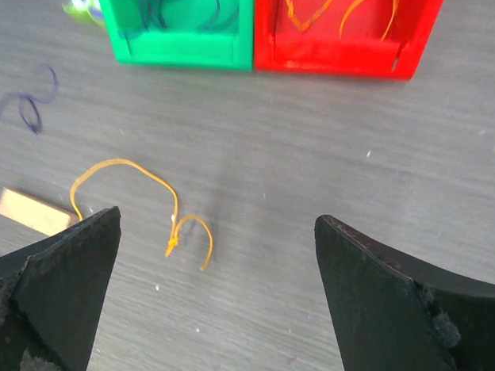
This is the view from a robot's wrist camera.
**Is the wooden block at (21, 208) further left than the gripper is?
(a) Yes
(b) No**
a

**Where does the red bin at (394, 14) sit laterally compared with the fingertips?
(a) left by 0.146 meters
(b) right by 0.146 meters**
b

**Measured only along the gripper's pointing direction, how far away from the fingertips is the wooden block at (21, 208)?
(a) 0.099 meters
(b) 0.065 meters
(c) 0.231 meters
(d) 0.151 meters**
a

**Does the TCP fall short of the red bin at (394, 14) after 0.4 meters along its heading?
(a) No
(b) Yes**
a

